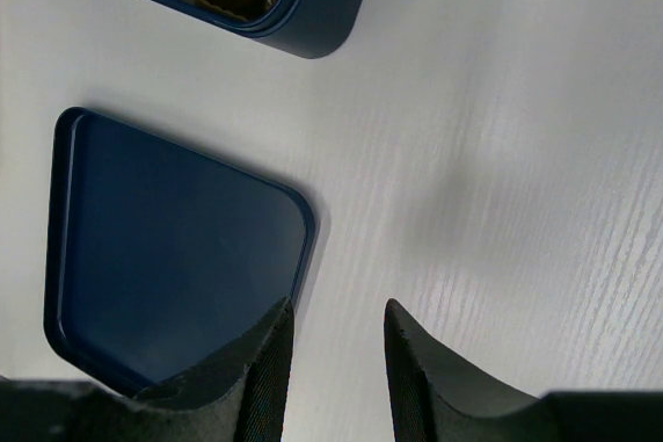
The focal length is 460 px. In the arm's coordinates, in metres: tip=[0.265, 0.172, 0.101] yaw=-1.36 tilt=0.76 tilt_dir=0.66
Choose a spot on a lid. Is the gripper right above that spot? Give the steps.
Lid: pixel (175, 246)
Where the gripper would land: (406, 258)
Offset right in the image ≈ -0.146 m
Offset up in the image ≈ -0.005 m (measured in the arm's xy plane; from this camera angle, the point appears above the landing spot)
Image right, in the arm's axes = (cos(yaw), sin(yaw)) = (cos(-1.36), sin(-1.36)) = (0.209, -0.978)
Image up, in the arm's axes = (-sin(yaw), cos(yaw)) = (0.978, 0.209)
Move = offset right × image right + offset up × image up = -0.146 × (0.209, -0.978) + (-0.005) × (0.978, 0.209) = (-0.035, 0.142) m
New position = tip + move = (0.265, 0.172) + (-0.035, 0.142) = (0.230, 0.314) m
Length of the move = √((-0.035)² + 0.142²) = 0.146 m
Lined up (within 0.02 m)? 0.146 ≥ 0.02, so no
